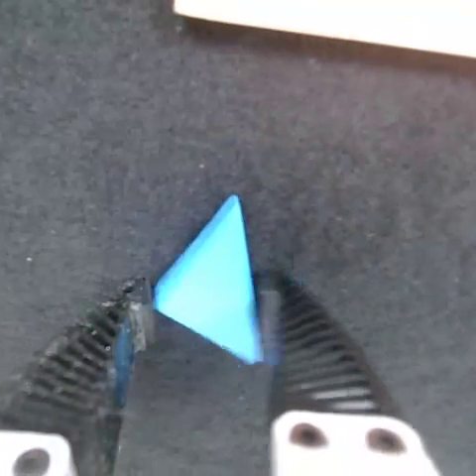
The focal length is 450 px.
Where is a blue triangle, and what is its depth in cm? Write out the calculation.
Location: (204, 293)
Endpoints: (156, 289), (251, 278)
Apparent size = sqrt((251 - 156)**2 + (289 - 278)**2) = 96 px
Actual size ~ 2.5 cm
Depth = focal length * actual size / apparent size = 450 * 2.5 / 96 = 11.7 cm
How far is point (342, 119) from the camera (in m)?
0.101
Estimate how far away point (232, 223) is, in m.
0.107
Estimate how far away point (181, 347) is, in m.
0.132
